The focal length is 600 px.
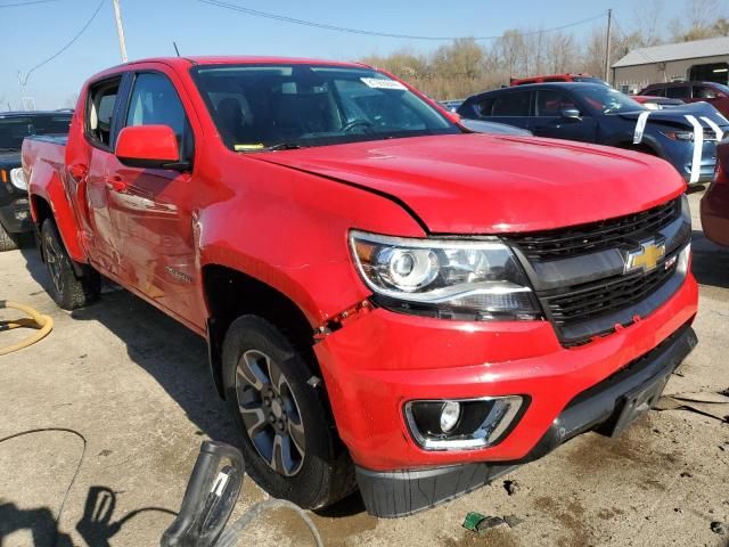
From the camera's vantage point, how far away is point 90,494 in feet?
8.75

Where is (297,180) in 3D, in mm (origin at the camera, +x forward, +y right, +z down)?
(2127, -235, -328)

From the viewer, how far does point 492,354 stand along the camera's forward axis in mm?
1753

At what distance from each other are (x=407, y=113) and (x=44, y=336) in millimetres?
3302

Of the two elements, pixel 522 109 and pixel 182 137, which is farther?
pixel 522 109

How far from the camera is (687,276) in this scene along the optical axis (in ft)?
8.31

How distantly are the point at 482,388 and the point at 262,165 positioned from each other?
3.93ft

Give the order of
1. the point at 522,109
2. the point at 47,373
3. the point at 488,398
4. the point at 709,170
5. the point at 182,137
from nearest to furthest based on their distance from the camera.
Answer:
1. the point at 488,398
2. the point at 182,137
3. the point at 47,373
4. the point at 709,170
5. the point at 522,109

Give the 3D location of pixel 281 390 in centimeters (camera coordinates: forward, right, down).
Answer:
(225, -31, 44)

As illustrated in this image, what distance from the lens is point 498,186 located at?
1888 millimetres

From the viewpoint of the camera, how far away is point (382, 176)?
2049mm

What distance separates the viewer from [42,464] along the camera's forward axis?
2926 millimetres

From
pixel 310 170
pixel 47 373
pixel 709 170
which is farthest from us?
pixel 709 170

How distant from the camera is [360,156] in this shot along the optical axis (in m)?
2.43

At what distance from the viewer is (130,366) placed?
4051 mm

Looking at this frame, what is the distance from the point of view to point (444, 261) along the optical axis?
178 centimetres

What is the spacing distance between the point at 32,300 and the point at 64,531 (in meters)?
3.98

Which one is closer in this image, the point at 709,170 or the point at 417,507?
the point at 417,507

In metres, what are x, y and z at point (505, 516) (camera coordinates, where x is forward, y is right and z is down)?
(2.39, 0.56, 0.96)

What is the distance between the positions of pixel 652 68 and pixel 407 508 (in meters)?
49.8

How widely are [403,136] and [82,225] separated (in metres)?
2.63

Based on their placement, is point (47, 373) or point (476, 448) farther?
point (47, 373)

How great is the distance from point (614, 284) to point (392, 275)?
2.59 feet
